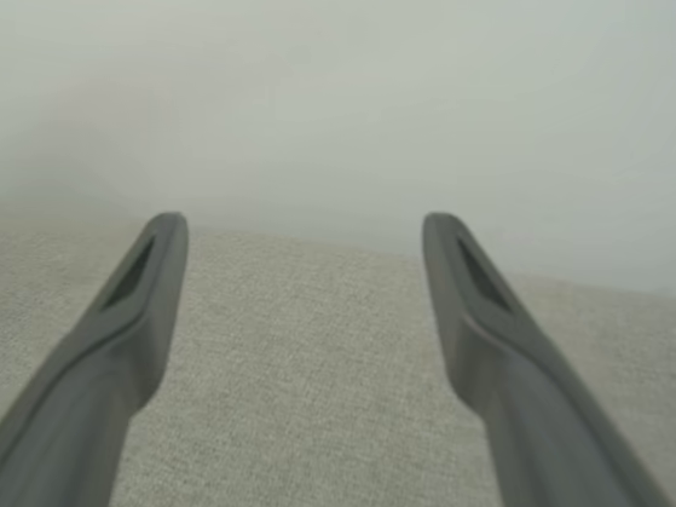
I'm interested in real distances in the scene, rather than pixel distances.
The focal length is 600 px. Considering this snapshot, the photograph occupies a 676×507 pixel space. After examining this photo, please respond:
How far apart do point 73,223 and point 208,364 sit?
238 millimetres

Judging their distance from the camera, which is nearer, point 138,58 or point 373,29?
point 373,29

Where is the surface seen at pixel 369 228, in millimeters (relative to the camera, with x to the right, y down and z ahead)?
(29, -25, 567)

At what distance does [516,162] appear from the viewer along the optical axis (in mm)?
491

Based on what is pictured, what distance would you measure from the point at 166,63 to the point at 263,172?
0.144m

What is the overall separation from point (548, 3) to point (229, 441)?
1.232ft

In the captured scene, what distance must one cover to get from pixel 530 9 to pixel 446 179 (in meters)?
0.154

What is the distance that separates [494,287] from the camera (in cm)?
9.1

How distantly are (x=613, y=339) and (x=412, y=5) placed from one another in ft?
0.969

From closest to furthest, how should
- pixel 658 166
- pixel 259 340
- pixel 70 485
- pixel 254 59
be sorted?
pixel 70 485 < pixel 259 340 < pixel 658 166 < pixel 254 59

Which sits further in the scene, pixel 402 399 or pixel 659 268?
pixel 659 268

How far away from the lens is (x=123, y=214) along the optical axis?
66.8 cm

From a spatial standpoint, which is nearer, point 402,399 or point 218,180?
point 402,399

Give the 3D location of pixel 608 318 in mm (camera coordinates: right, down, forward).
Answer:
(140, 33, 318)

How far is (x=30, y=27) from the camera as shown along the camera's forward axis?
0.592 metres

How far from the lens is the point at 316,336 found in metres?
0.301

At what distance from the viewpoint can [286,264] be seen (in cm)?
38.1

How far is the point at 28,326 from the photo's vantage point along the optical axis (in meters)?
0.312

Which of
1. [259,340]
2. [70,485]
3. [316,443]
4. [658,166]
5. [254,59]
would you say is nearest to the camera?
[70,485]

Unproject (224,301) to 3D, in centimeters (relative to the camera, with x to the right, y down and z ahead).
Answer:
(-6.4, 2.7, 33.2)

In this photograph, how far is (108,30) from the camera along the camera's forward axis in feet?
1.844

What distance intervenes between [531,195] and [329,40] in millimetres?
215

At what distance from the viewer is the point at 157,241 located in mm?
97
